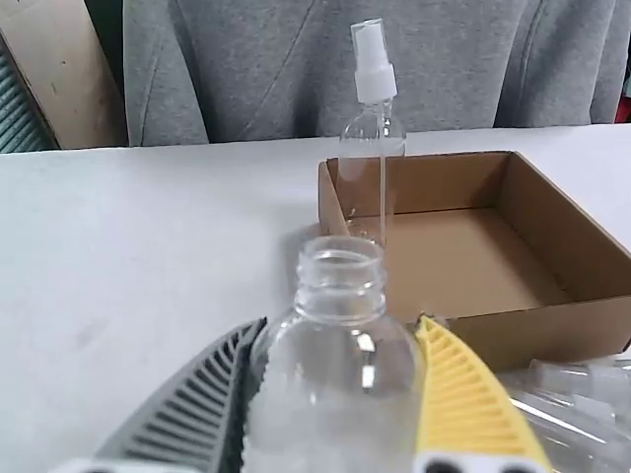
Q: Quick check: how far is the surface at (x=579, y=371) from the capped bottle near (x=374, y=118)? Answer in cm. Tell me briefly.
A: The surface at (x=579, y=371) and the capped bottle near (x=374, y=118) sit about 19.6 centimeters from each other.
Q: How far away does the capped bottle near (x=374, y=118) sit from the point where this was shot? Answer in cm. Tell me briefly.
A: The capped bottle near (x=374, y=118) appears at a camera distance of 28.8 centimeters.
Q: From the camera, how far is the box near (x=552, y=237)? Answer in cm. Tell me briefly.
A: The distance between the lens and the box near (x=552, y=237) is 34.0 centimeters.
Q: Give me the depth of the surface at (x=433, y=74). Answer in cm. Tell me briefly.
A: Relative to the camera, the surface at (x=433, y=74) sits at a depth of 52.9 centimeters.
Q: At what distance from the camera does the surface at (x=580, y=240) appear? Answer in cm. Tell me briefly.
A: The camera is separated from the surface at (x=580, y=240) by 31.0 centimeters.
Q: How far is the surface at (x=21, y=280) from me, looking through this camera? Answer in cm. Tell me briefly.
A: The distance between the lens and the surface at (x=21, y=280) is 35.0 centimeters.
